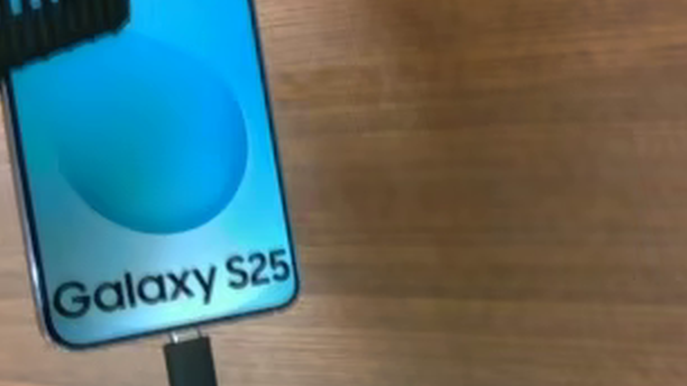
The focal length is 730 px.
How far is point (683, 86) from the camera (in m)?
0.25
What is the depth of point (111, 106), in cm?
18.5
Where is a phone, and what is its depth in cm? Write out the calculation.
Location: (138, 115)
Edges: (5, 102), (260, 60)
Apparent size = sqrt((260 - 5)^2 + (102 - 60)^2) = 258 px
True size: about 6.5 cm
Distance = focal length * true size / apparent size = 730 * 6.5 / 258 = 18.4 cm
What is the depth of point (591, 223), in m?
0.26
